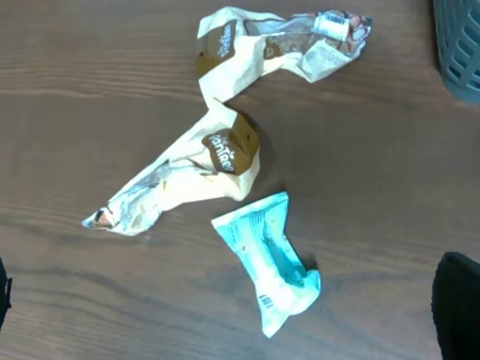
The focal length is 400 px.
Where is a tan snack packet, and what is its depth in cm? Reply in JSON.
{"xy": [208, 165], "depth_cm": 43.6}
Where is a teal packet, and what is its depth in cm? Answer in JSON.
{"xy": [251, 226], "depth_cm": 39.8}
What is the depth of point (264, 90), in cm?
50.3
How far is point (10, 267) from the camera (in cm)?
49.7
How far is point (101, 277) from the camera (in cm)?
46.4
